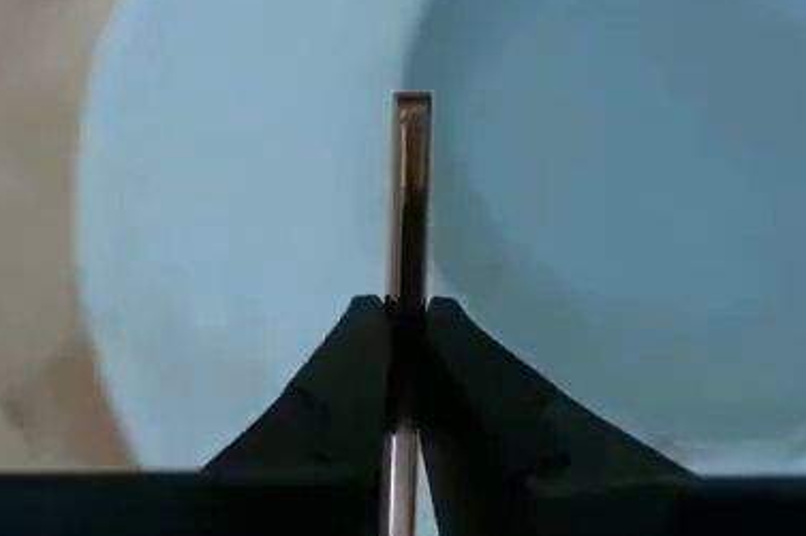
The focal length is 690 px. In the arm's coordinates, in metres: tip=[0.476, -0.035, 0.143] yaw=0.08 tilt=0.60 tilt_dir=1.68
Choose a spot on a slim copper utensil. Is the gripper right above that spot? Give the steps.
Slim copper utensil: at (409, 223)
Spot straight below the gripper: (378, 356)
Error right in the picture ≈ 0.000 m
Error up in the picture ≈ 0.014 m
Picture right, in the arm's axes = (cos(yaw), sin(yaw)) = (cos(0.08), sin(0.08)) = (0.997, 0.080)
Picture up, in the arm's axes = (-sin(yaw), cos(yaw)) = (-0.080, 0.997)
Move = error right × picture right + error up × picture up = 0.000 × (0.997, 0.080) + 0.014 × (-0.080, 0.997) = (-0.001, 0.014) m
New position = tip + move = (0.476, -0.035) + (-0.001, 0.014) = (0.475, -0.021) m
Length of the move = √((-0.001)² + 0.014²) = 0.014 m
Lined up (within 0.02 m)? 0.014 < 0.02, so yes
